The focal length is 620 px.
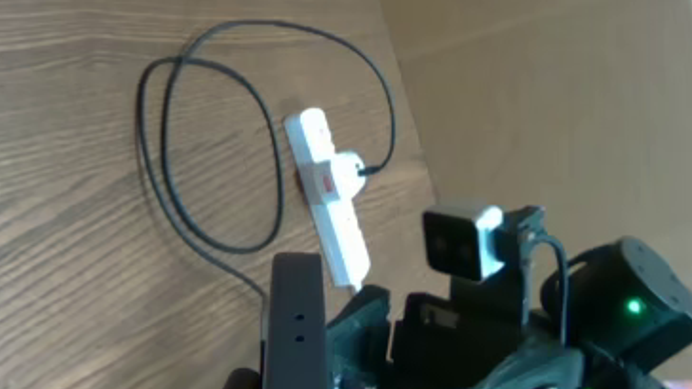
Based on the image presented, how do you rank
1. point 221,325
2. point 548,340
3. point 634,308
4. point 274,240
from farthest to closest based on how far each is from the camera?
point 274,240, point 221,325, point 634,308, point 548,340

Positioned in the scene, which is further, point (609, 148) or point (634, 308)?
point (609, 148)

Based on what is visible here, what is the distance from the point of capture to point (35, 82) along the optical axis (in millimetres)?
414

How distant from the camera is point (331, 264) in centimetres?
71.9

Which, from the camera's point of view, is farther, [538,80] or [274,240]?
[538,80]

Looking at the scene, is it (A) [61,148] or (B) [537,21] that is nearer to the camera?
(A) [61,148]

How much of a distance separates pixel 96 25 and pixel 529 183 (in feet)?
2.375

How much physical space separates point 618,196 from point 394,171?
337 mm

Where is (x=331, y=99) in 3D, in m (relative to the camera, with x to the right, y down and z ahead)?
(-0.020, -0.124, 0.804)

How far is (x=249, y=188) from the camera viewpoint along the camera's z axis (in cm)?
61.2

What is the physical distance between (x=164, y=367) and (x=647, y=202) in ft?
2.473

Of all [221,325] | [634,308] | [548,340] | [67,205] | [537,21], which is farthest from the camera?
[537,21]

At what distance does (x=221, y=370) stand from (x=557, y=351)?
31.2 cm

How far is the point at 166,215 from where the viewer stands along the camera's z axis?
0.492m

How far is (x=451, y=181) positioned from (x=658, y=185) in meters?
0.306

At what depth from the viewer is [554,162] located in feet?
3.199

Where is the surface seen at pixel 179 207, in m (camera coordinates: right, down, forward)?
(-0.141, 0.011, 0.515)

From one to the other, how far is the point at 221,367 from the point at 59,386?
0.161m

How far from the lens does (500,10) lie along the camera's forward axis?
37.58 inches

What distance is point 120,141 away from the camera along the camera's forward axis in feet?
1.554

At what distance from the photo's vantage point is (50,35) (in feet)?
1.420

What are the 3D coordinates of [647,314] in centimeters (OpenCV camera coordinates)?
(17.8, 7.1, 37.7)

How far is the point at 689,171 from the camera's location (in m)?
0.905
